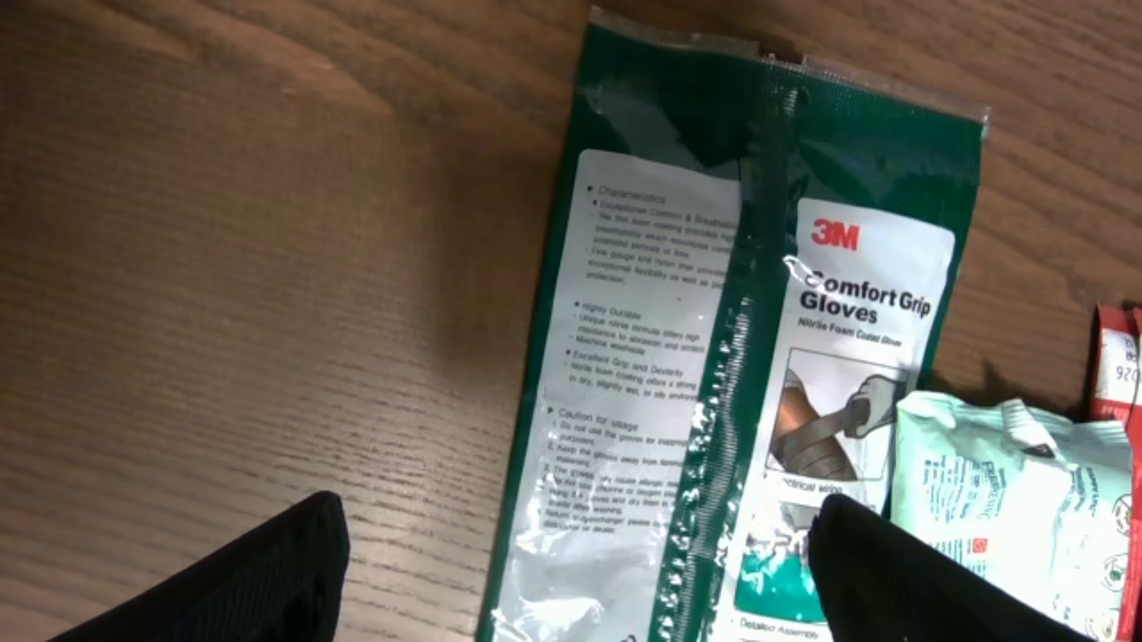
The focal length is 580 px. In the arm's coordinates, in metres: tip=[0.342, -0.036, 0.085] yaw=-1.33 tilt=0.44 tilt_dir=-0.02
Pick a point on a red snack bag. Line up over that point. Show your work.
Red snack bag: at (1116, 400)
Spot straight below the gripper: (537, 423)
Error right in the picture ~ 0.204 m
Error up in the picture ~ 0.004 m
Picture right, in the arm's axes = (cos(yaw), sin(yaw)) = (cos(-1.33), sin(-1.33)) = (0.238, -0.971)
Picture up, in the arm's axes = (-sin(yaw), cos(yaw)) = (0.971, 0.238)
Move = error right * picture right + error up * picture up = 0.204 * (0.238, -0.971) + 0.004 * (0.971, 0.238) = (0.052, -0.197) m
New position = tip + move = (0.342, -0.036) + (0.052, -0.197) = (0.394, -0.233) m
Distance to move = sqrt(0.052**2 + (-0.197)**2) = 0.204 m
Lined up before the move (within 0.02 m)? 0.204 >= 0.02, so no
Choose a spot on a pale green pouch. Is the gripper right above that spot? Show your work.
Pale green pouch: at (1012, 475)
Spot straight below the gripper: (537, 423)
Error right in the picture ~ 0.149 m
Error up in the picture ~ -0.016 m
Picture right, in the arm's axes = (cos(yaw), sin(yaw)) = (cos(-1.33), sin(-1.33)) = (0.238, -0.971)
Picture up, in the arm's axes = (-sin(yaw), cos(yaw)) = (0.971, 0.238)
Move = error right * picture right + error up * picture up = 0.149 * (0.238, -0.971) + (-0.016) * (0.971, 0.238) = (0.020, -0.148) m
New position = tip + move = (0.342, -0.036) + (0.020, -0.148) = (0.362, -0.184) m
Distance to move = sqrt(0.020**2 + (-0.148)**2) = 0.149 m
Lined up (within 0.02 m)? 0.149 >= 0.02, so no
